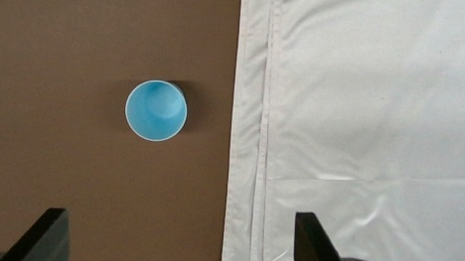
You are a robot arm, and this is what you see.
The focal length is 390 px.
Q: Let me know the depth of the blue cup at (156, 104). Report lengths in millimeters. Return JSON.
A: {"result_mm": 556}
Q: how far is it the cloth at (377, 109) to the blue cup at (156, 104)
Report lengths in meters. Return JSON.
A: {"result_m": 0.315}
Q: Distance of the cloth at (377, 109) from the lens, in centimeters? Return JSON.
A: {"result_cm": 54.6}
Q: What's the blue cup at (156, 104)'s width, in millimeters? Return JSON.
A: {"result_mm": 86}
